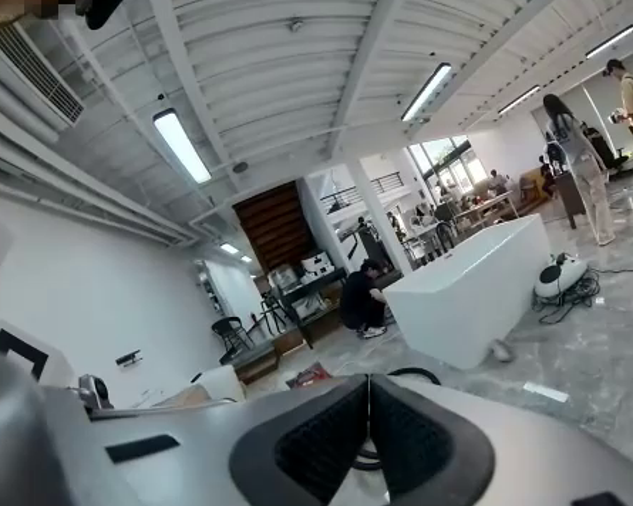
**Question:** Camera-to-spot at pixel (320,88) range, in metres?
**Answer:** 2.30 m

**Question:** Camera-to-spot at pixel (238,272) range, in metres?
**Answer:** 6.01 m

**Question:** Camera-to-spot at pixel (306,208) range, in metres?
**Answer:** 4.53 m

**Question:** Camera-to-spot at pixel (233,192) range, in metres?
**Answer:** 3.64 m

